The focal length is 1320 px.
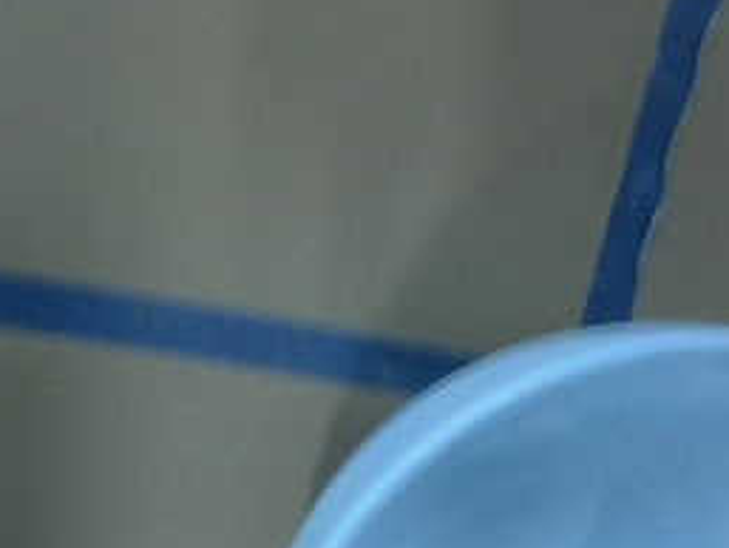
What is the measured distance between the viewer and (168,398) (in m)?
0.244

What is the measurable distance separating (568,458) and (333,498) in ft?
0.161

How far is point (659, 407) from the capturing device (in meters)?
0.240

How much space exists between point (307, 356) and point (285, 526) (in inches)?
1.38

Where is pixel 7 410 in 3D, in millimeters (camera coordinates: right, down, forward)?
(-66, 25, 238)

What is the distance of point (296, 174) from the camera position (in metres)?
0.240

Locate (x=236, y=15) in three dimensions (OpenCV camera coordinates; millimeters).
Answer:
(-22, -45, 231)

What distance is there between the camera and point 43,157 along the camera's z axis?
0.749 feet

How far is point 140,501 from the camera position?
24.8 centimetres

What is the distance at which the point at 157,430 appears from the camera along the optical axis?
245 mm

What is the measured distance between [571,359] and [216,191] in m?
0.070

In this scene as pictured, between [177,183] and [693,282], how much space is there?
0.104m

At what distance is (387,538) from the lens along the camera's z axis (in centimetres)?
24.4

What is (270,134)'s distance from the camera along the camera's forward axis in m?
0.237

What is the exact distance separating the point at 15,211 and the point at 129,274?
23 mm

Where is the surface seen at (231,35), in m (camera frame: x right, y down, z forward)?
(-0.024, -0.042, 0.231)

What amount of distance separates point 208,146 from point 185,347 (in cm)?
3.8

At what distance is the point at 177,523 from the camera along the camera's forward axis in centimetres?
25.1
